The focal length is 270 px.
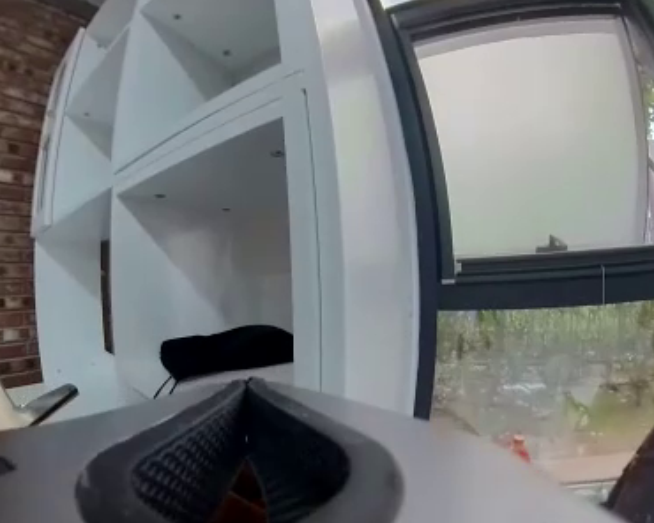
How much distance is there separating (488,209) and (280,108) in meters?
0.75

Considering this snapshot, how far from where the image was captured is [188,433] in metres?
0.06

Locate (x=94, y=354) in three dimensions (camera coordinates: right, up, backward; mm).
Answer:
(-800, -353, -690)

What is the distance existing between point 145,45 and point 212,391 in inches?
19.61

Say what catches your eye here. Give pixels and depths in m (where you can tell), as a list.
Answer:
- brown box (237, 499)
- black bag (227, 348): 0.311 m

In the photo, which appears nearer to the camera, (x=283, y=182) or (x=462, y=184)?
(x=283, y=182)

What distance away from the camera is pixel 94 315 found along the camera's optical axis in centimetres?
70.3

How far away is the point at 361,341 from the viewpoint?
0.594 ft

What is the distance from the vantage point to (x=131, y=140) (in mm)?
276

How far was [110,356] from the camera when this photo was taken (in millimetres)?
704

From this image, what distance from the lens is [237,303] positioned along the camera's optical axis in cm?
46.8

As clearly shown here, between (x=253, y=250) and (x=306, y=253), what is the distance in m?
0.38

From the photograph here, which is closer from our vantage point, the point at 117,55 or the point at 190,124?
the point at 190,124

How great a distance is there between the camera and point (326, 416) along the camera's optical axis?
8.2 cm

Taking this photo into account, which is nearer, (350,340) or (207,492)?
(207,492)

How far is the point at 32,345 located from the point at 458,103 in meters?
1.65

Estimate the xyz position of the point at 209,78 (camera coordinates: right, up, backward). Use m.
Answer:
(-0.207, 0.355, -0.412)

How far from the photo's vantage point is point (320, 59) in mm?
156
